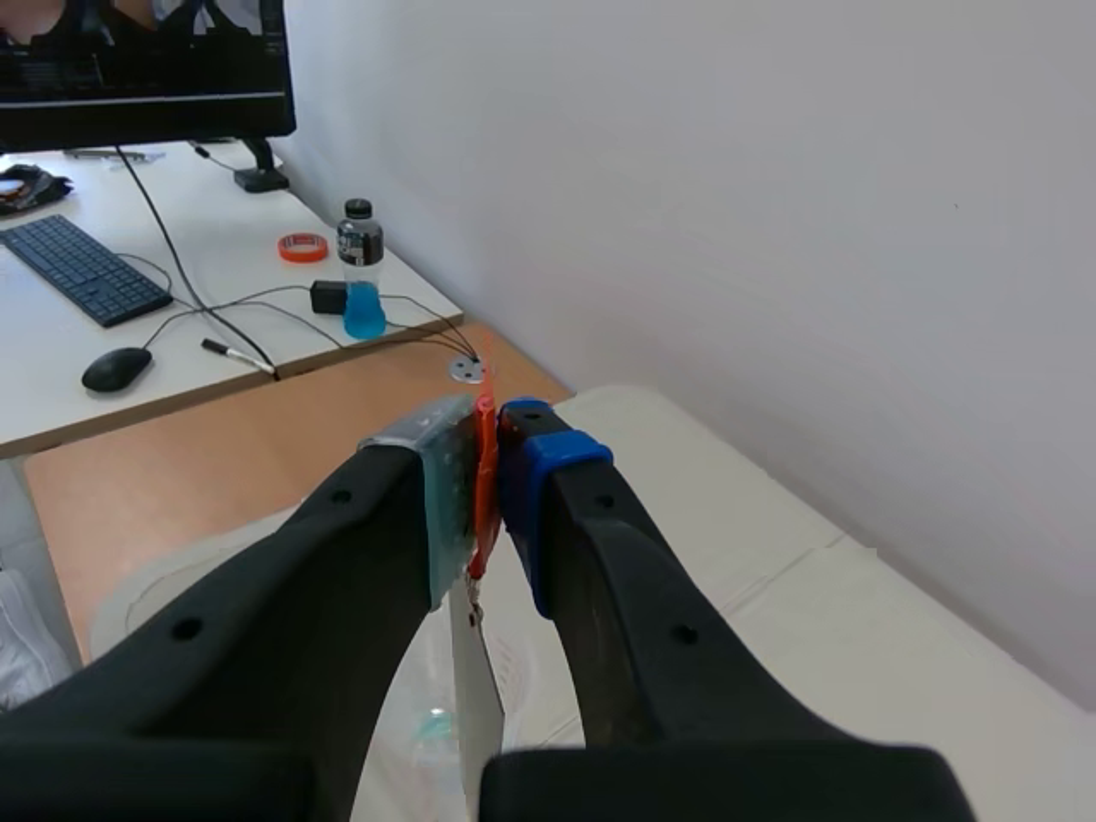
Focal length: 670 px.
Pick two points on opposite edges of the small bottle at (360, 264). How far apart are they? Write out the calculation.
Actual size ≈ 23.1 cm
Opposite edges: (358, 199), (364, 337)
Size in the image = √((364 - 358)² + (337 - 199)²) = 138 px
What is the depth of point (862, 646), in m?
0.509
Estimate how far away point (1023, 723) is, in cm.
47.3
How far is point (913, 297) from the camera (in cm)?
62.0
